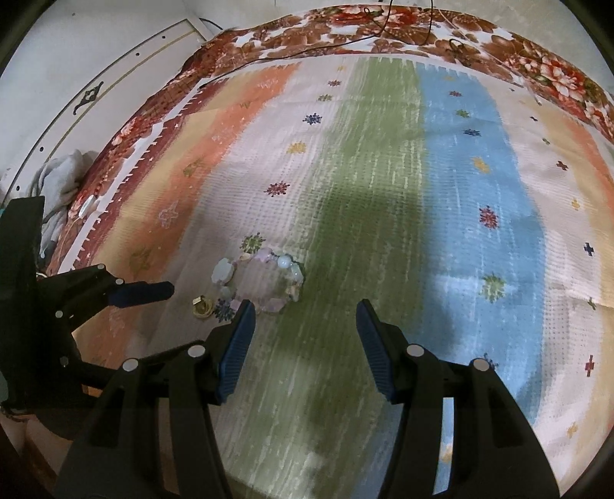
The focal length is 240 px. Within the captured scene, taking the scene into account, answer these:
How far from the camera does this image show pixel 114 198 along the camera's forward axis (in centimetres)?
31.1

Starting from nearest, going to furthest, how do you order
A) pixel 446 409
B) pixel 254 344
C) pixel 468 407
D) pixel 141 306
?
pixel 468 407 → pixel 446 409 → pixel 254 344 → pixel 141 306

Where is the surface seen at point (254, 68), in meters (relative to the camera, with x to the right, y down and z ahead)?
(-0.122, -0.416, 0.419)

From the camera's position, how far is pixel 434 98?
0.788ft

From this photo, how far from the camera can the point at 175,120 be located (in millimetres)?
387

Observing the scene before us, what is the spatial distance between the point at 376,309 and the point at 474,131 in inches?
9.32

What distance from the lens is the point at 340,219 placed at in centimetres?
18.6

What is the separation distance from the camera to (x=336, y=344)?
5.61 inches

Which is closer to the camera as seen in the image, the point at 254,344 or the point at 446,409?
the point at 446,409

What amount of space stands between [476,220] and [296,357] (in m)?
0.17

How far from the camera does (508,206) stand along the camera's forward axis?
5.91 inches

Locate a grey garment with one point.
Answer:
[58,180]

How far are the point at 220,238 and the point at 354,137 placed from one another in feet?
0.56

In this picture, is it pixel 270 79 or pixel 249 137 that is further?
pixel 270 79

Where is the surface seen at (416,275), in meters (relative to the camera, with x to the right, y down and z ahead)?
(0.076, 0.018, 0.150)

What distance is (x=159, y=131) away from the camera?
15.16 inches

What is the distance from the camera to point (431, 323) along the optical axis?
133 millimetres

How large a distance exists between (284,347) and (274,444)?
2.84 inches
